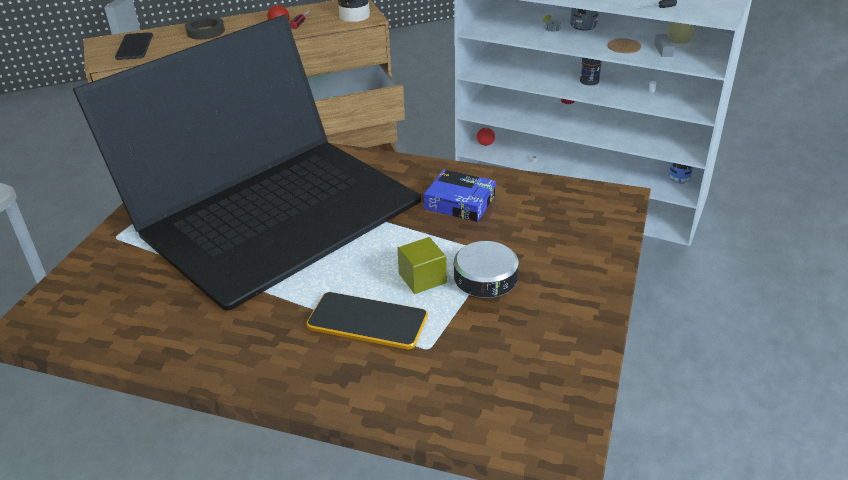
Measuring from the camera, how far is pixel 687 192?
239.1 centimetres

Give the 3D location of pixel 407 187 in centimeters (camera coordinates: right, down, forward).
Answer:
(-2.5, -8.1, 123.5)

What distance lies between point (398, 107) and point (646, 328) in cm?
92.3

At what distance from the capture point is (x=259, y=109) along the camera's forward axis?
126.4 cm

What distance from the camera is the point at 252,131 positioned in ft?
4.14

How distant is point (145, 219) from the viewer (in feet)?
3.84

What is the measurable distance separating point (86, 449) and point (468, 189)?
1.23m

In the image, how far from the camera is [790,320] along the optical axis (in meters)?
2.15

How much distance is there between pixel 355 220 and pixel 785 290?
1558 millimetres

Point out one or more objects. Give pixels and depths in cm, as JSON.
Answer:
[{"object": "cube", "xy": [422, 265], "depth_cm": 103.1}, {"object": "laptop", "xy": [234, 163], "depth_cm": 124.8}]

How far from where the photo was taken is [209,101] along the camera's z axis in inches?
47.63

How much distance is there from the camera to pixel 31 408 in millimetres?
1979

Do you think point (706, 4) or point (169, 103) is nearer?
point (169, 103)

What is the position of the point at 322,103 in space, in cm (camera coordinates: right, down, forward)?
(-28.0, -37.6, 220.8)

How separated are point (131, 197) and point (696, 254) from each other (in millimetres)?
1745

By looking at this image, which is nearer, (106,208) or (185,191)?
(185,191)

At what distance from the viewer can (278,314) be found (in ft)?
3.38

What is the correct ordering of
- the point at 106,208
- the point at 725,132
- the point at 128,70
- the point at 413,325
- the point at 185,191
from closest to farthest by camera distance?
the point at 413,325 → the point at 128,70 → the point at 185,191 → the point at 106,208 → the point at 725,132
